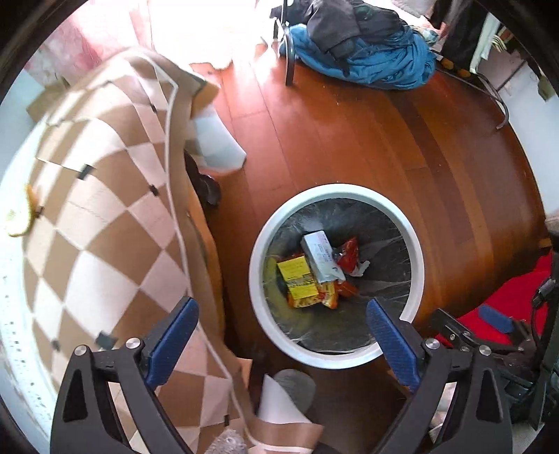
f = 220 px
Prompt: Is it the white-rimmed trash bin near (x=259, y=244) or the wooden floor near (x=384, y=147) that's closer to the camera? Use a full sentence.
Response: When the white-rimmed trash bin near (x=259, y=244) and the wooden floor near (x=384, y=147) are compared by distance to the camera, the closer is the white-rimmed trash bin.

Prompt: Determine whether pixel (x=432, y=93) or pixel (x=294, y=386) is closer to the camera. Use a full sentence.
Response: Of pixel (x=432, y=93) and pixel (x=294, y=386), the lower depth value goes to pixel (x=294, y=386).

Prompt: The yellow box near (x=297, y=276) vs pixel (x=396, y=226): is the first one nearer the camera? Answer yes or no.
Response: no

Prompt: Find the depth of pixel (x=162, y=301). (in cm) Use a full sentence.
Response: Relative to the camera, pixel (x=162, y=301) sits at a depth of 14.7 centimeters.

